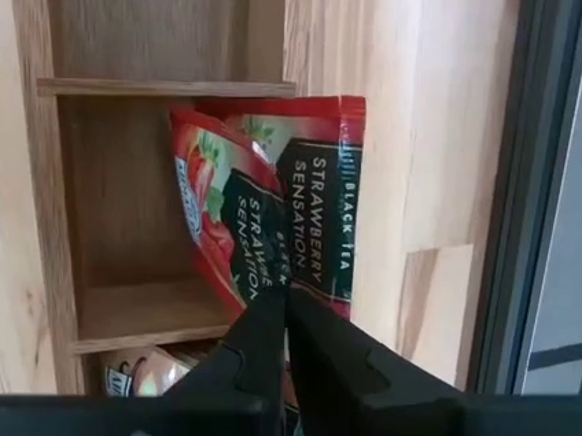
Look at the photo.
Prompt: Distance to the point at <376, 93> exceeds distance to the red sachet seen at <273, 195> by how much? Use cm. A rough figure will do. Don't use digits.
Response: Eight centimetres.

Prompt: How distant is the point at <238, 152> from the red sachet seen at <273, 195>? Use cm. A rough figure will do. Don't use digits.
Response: Two centimetres.

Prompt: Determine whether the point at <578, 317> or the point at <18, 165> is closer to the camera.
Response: The point at <18, 165>.

